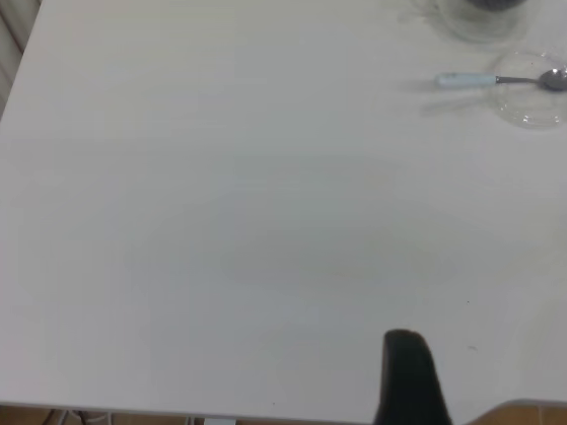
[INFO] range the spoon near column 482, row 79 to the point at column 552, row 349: 0.25 metres.
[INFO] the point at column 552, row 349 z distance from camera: 0.46 metres.
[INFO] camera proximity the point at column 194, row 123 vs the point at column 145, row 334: The point at column 145, row 334.
